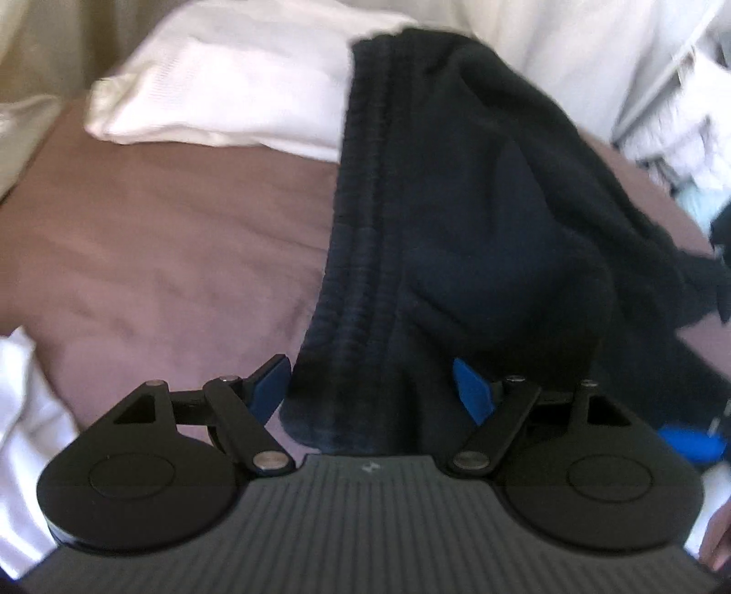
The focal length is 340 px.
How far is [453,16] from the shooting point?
0.563 m

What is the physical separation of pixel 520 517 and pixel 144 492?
69 millimetres

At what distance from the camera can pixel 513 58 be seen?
61.9 centimetres

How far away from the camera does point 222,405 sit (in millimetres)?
81

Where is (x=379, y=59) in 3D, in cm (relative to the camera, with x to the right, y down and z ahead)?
(0.4, -14.5, 18.1)

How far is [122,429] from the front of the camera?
6.2 centimetres

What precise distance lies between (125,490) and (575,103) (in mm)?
1018

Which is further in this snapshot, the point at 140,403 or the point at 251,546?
the point at 140,403

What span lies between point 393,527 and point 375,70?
21.9 centimetres

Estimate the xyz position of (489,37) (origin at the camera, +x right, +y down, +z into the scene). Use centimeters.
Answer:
(26.1, -57.0, 58.7)

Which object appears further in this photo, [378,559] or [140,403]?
[140,403]

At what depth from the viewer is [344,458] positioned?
65 millimetres

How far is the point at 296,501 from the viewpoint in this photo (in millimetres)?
52

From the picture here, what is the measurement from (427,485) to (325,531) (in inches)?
0.84

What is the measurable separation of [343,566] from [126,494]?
0.139 feet

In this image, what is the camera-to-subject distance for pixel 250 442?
0.224ft

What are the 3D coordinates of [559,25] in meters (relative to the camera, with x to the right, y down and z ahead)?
(0.435, -0.620, 0.533)

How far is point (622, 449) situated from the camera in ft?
0.181

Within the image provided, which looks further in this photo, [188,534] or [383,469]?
[383,469]

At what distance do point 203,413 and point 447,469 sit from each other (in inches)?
2.58

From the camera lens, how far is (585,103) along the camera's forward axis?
68.3cm
